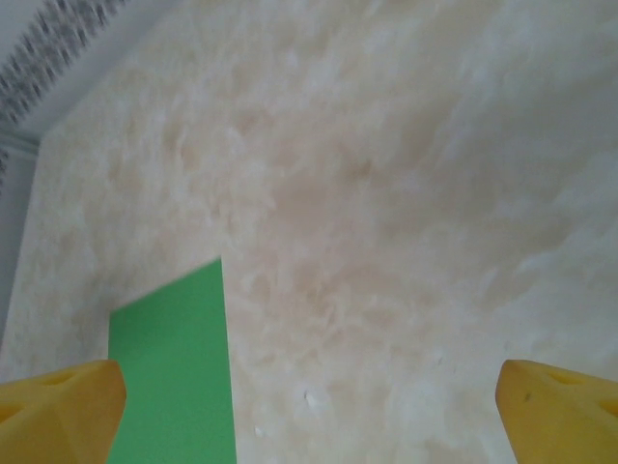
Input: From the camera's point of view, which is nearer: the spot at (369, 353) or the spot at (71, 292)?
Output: The spot at (369, 353).
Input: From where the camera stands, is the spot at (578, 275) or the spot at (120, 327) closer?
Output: The spot at (578, 275).
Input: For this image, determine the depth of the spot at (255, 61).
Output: Roughly 361 mm.
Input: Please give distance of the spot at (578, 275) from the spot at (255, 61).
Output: Roughly 317 mm.
